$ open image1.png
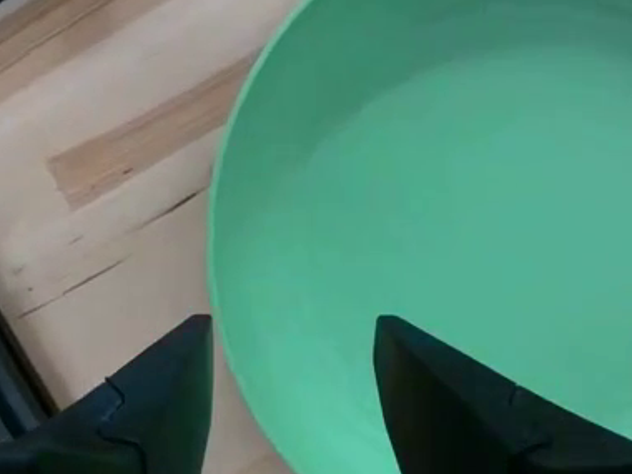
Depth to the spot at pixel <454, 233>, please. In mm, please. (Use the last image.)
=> 238mm
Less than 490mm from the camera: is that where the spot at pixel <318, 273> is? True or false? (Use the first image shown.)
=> true
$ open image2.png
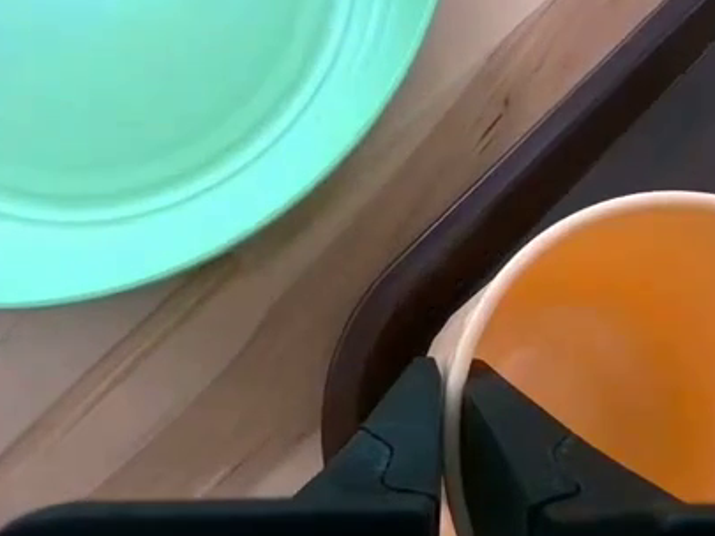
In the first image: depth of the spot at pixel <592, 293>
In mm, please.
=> 245mm
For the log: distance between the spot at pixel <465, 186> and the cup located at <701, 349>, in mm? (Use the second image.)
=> 96mm
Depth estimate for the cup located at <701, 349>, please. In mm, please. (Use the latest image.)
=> 131mm
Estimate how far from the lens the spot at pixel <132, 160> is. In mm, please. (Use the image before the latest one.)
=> 227mm
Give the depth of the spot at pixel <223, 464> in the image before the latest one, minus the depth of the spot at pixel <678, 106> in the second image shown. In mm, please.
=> 33mm
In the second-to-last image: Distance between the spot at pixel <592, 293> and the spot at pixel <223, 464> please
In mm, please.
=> 177mm
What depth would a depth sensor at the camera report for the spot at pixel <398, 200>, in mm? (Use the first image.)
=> 235mm
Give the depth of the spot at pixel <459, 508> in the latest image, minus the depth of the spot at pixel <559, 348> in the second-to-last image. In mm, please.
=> -155mm
